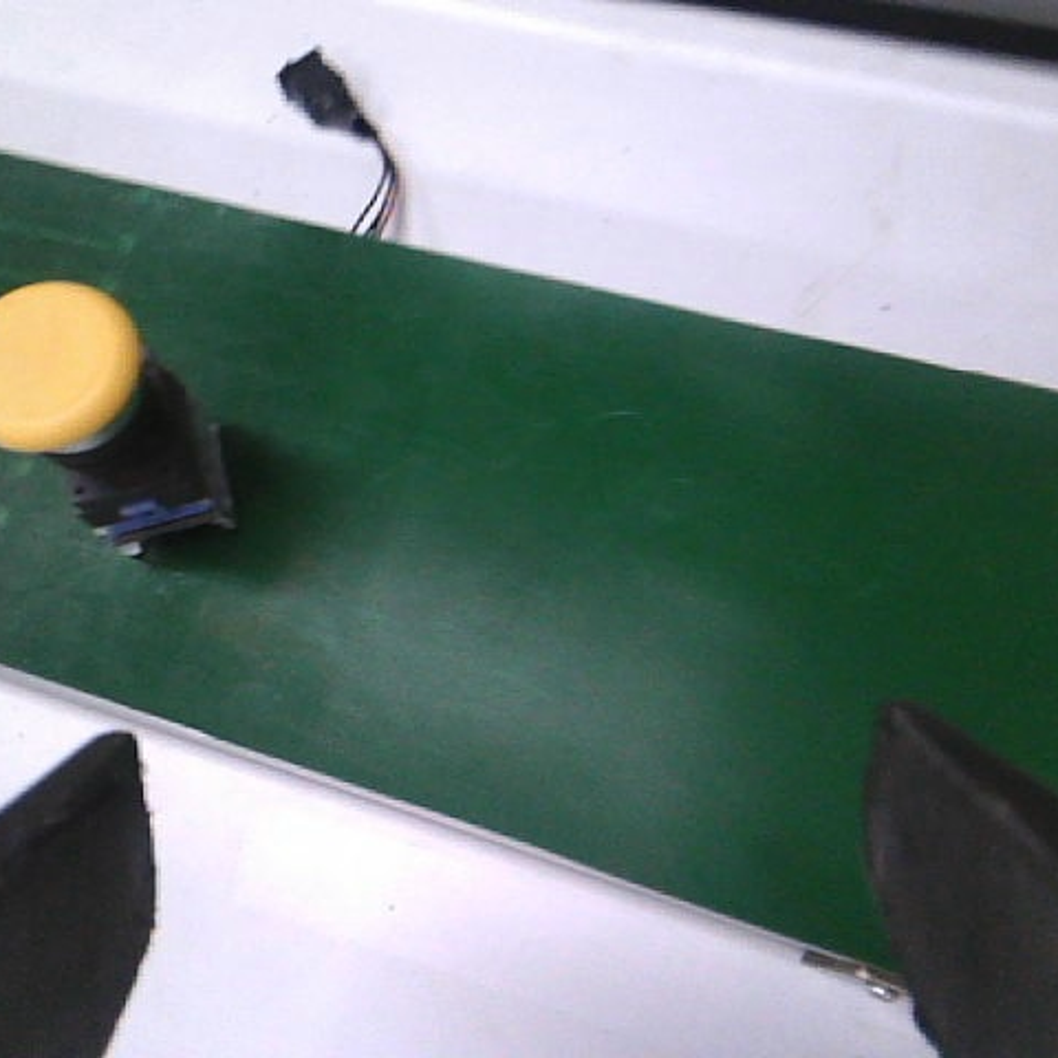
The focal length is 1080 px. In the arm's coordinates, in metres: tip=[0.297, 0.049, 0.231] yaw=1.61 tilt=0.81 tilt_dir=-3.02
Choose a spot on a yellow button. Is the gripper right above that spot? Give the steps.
Yellow button: pixel (45, 373)
Going straight down, the gripper lands at: (584, 935)
Gap right in the picture ≈ -0.094 m
Gap up in the picture ≈ 0.097 m
Picture right, in the arm's axes = (cos(yaw), sin(yaw)) = (cos(1.61), sin(1.61)) = (-0.039, 0.999)
Picture up, in the arm's axes = (-sin(yaw), cos(yaw)) = (-0.999, -0.039)
Move = gap right * picture right + gap up * picture up = -0.094 * (-0.039, 0.999) + 0.097 * (-0.999, -0.039) = (-0.093, -0.098) m
New position = tip + move = (0.297, 0.049) + (-0.093, -0.098) = (0.204, -0.049) m
Distance to move = sqrt((-0.093)^2 + (-0.098)^2) = 0.135 m
Lined up (within 0.02 m)? 0.135 >= 0.02, so no
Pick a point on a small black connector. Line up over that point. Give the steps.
Small black connector: pixel (314, 87)
Going straight down, the gripper lands at: (584, 935)
Gap right in the picture ≈ -0.078 m
Gap up in the picture ≈ 0.286 m
Picture right, in the arm's axes = (cos(yaw), sin(yaw)) = (cos(1.61), sin(1.61)) = (-0.039, 0.999)
Picture up, in the arm's axes = (-sin(yaw), cos(yaw)) = (-0.999, -0.039)
Move = gap right * picture right + gap up * picture up = -0.078 * (-0.039, 0.999) + 0.286 * (-0.999, -0.039) = (-0.283, -0.089) m
New position = tip + move = (0.297, 0.049) + (-0.283, -0.089) = (0.014, -0.040) m
Distance to move = sqrt((-0.283)^2 + (-0.089)^2) = 0.297 m
Already lined up (within 0.02 m)? 0.297 >= 0.02, so no
